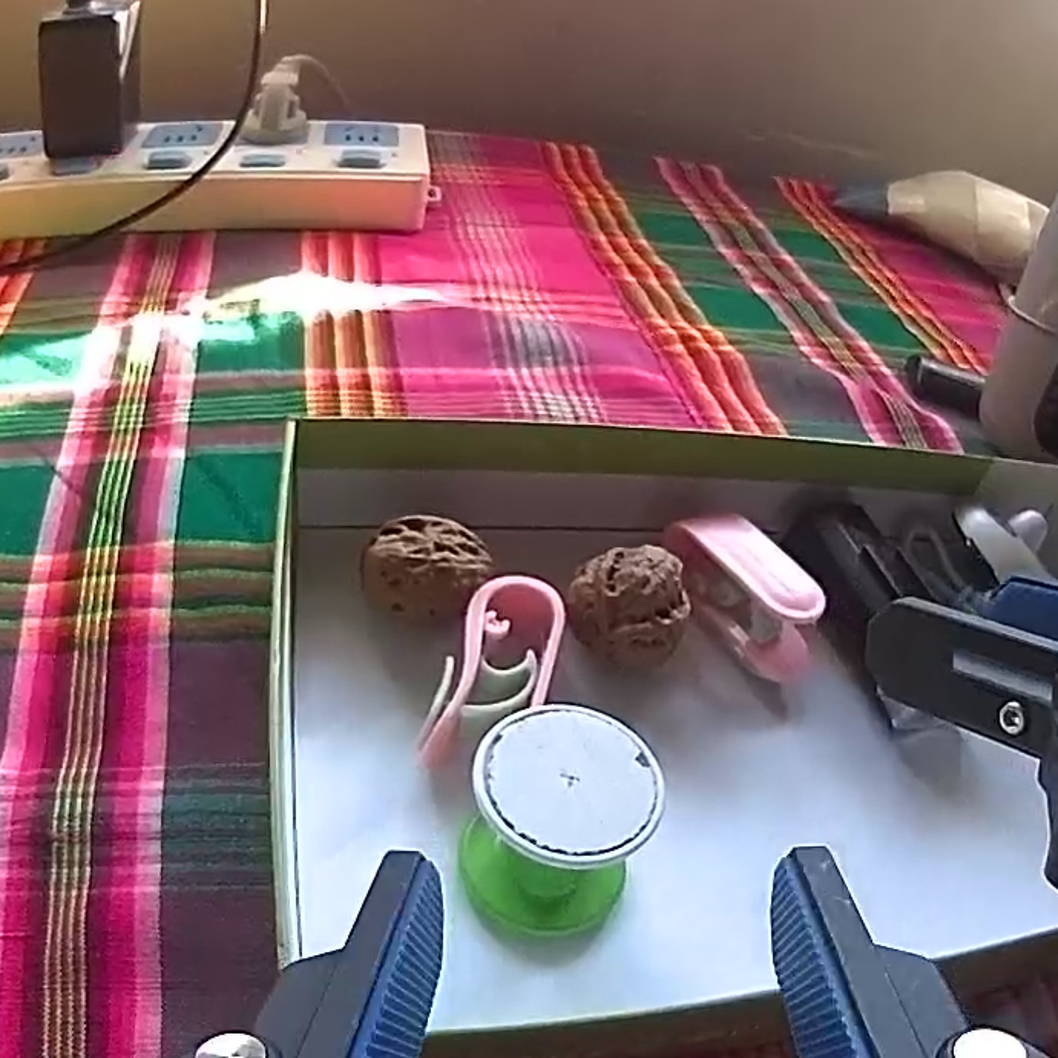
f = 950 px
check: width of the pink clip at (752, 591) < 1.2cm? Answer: Nope
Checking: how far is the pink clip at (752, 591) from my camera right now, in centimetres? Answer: Around 22.0cm
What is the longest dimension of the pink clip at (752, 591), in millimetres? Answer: Around 47mm
